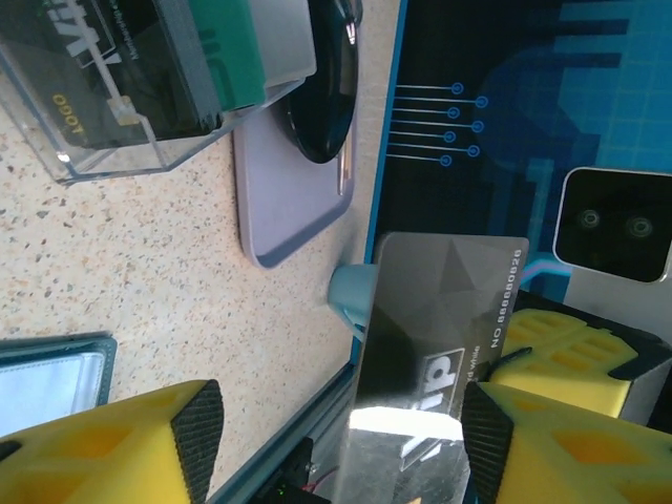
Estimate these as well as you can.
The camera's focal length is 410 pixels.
How far from the camera would you say the grey credit card at (x=441, y=316) is? [centimetres] Tell me briefly.
Answer: The camera is 9.7 centimeters from the grey credit card at (x=441, y=316).
How far does the surface at (x=356, y=345) lie from the point of view of this shot? [centimetres] Tell me briefly.
Answer: I'd estimate 67.0 centimeters.
distance from camera to the surface at (x=385, y=459)? [centimetres] Tell me briefly.
Answer: The camera is 10.0 centimeters from the surface at (x=385, y=459).
The surface at (x=503, y=210) — depth? [centimetres] Tell me briefly.
Answer: The camera is 62.2 centimeters from the surface at (x=503, y=210).
